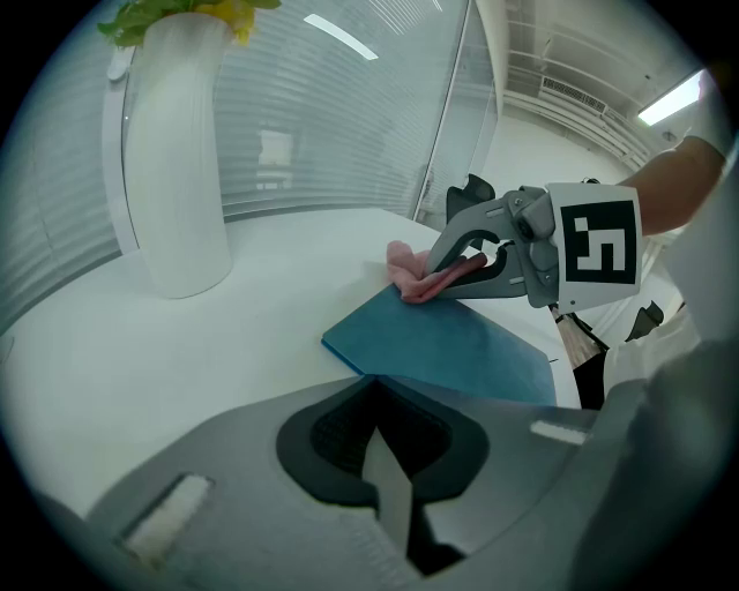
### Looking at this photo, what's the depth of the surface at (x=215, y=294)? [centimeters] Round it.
~14 centimetres

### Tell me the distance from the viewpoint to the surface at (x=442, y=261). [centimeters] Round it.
~18 centimetres

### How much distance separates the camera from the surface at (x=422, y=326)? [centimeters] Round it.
~17 centimetres

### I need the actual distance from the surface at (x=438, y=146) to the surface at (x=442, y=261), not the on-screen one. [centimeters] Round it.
~101 centimetres

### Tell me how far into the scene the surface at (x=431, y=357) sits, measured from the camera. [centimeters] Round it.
~14 centimetres

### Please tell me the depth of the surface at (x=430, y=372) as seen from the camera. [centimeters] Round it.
~13 centimetres

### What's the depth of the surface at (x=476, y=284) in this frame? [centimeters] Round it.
~17 centimetres

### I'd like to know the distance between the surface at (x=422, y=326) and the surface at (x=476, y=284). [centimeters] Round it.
~7 centimetres

